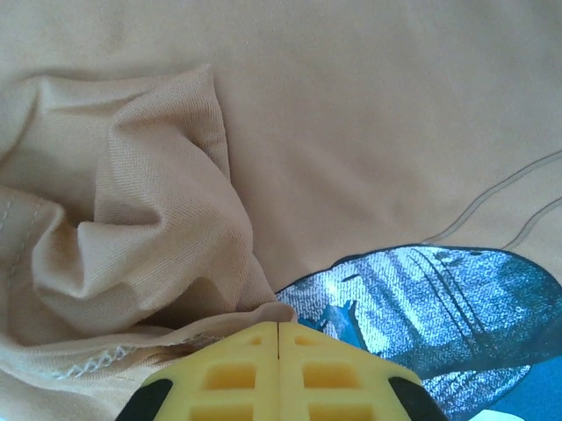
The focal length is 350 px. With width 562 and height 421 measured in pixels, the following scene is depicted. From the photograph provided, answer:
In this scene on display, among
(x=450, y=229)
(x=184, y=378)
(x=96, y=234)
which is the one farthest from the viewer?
(x=450, y=229)

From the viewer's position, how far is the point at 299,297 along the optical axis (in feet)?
0.378

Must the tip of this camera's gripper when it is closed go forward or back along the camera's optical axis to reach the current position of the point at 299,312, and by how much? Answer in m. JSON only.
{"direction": "forward", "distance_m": 0.025}

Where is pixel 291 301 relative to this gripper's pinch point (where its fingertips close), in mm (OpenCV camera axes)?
(5, -5, 23)

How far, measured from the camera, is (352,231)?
107mm

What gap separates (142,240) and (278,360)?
4.1cm

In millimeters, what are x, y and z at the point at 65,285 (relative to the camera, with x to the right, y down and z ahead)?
(-55, 19, 89)

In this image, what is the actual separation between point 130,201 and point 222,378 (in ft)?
0.147

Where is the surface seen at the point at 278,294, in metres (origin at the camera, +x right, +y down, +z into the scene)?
(0.001, 0.027, 0.115)

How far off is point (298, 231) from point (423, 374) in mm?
75

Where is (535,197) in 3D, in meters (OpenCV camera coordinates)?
(0.078, -0.004, 0.102)

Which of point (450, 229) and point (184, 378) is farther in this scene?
point (450, 229)

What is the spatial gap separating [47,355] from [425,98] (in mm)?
120

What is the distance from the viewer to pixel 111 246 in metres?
0.081

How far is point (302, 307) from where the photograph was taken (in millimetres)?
116

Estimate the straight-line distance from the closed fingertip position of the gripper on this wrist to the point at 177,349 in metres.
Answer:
0.028

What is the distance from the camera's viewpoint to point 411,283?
0.113 metres

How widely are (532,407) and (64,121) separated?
189 mm

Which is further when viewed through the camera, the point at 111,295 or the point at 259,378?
the point at 111,295

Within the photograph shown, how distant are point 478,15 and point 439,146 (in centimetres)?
3.3

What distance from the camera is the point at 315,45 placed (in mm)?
88

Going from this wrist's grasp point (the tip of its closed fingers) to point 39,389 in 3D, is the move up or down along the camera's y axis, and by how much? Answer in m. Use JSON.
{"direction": "down", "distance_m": 0.020}

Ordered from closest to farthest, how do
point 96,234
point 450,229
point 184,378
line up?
1. point 184,378
2. point 96,234
3. point 450,229

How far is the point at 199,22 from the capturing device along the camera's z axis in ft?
0.283

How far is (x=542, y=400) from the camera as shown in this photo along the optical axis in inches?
5.14

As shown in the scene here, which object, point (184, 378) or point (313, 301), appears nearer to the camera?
point (184, 378)

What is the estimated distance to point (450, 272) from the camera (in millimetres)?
111
